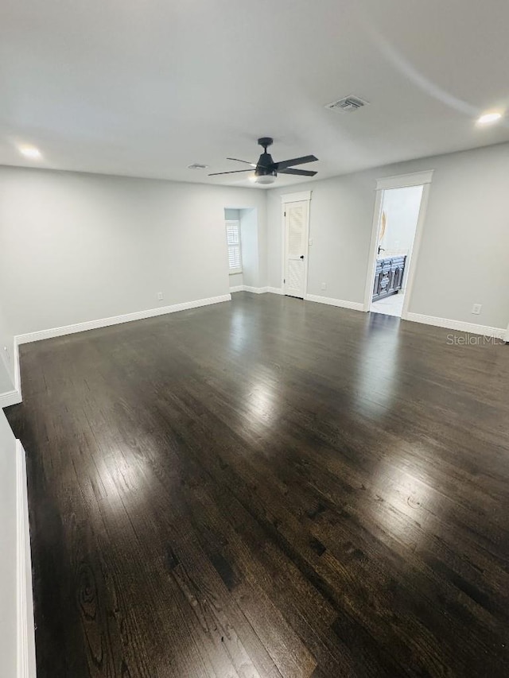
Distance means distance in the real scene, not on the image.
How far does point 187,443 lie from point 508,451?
93.4 inches

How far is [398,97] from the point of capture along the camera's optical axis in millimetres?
2186

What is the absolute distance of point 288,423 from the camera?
93.3 inches

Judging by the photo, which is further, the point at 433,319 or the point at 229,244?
the point at 229,244

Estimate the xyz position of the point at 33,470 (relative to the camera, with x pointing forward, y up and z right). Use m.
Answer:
(1.96, -0.92, -1.55)

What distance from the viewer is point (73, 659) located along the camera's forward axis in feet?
3.49

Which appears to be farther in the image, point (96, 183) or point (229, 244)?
point (229, 244)

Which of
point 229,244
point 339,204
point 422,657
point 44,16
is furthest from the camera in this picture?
point 229,244

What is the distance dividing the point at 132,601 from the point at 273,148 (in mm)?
4195

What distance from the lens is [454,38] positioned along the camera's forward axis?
1540mm

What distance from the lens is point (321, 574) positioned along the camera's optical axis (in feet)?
4.32

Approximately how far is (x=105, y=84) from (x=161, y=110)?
1.66ft

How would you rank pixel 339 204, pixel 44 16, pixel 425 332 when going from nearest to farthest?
pixel 44 16 → pixel 425 332 → pixel 339 204

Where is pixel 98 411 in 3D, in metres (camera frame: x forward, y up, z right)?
(2.61, -0.68, -1.46)

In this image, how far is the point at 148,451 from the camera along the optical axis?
209 centimetres

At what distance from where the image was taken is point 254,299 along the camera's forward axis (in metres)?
6.74

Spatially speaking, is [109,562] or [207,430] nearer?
[109,562]

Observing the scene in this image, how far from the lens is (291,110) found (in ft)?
7.87

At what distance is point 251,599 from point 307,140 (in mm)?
3924

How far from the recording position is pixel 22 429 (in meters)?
2.38

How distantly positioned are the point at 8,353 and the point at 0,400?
91cm

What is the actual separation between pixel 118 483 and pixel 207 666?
1.11 meters

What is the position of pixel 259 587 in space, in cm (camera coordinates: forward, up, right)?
(127, -113, 2)
